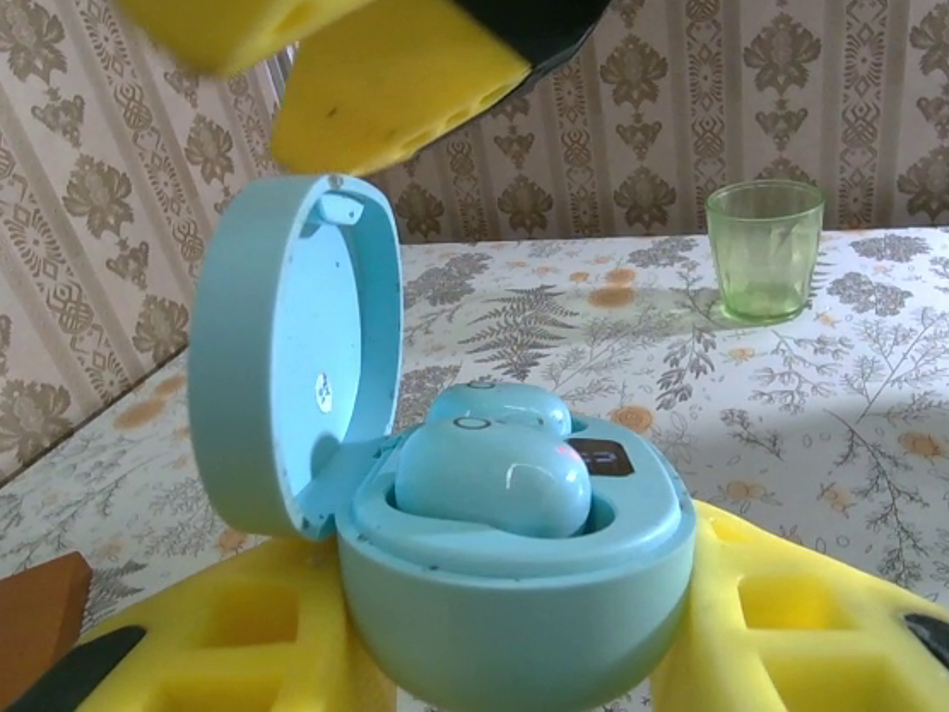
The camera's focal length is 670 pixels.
Is the green cup's width under 10cm?
Yes
What is the Euclidean distance between the green cup seen at (765,223) and the light blue charging case seen at (488,618)?
Measured in 3D, the distance from the green cup seen at (765,223) to the light blue charging case seen at (488,618) is 45cm.
Roughly how long would you say the green cup is?
From one end to the other, the green cup is roughly 11cm.
quick check: the lid or the light blue charging case closer to cam?
When the lid and the light blue charging case are compared by distance to the camera, the closer is the light blue charging case.
